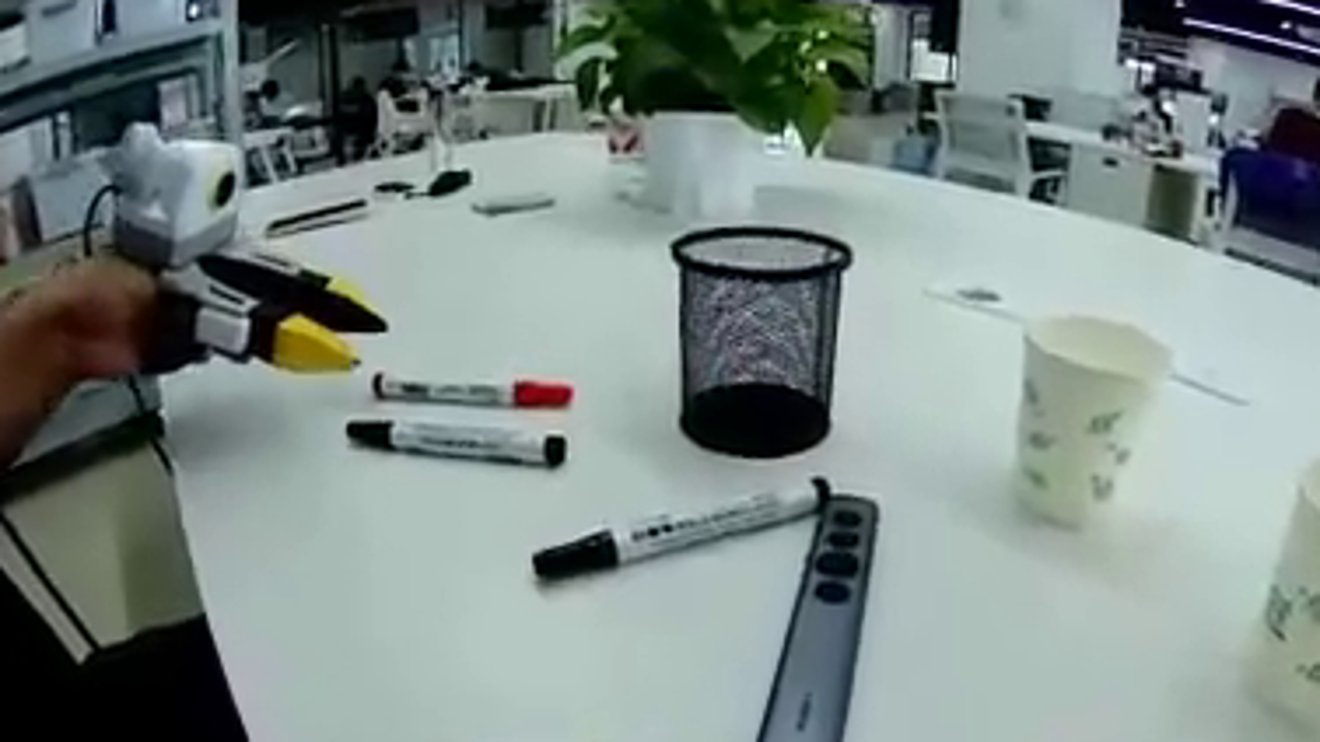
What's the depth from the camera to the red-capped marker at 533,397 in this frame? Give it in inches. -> It's about 16.2 inches away.
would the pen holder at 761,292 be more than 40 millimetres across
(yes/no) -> Yes.
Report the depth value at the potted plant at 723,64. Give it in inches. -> I'd say 29.1 inches.
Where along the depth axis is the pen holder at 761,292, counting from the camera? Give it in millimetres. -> About 333 millimetres from the camera.
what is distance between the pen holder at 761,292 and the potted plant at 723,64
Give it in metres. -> About 0.531 metres.
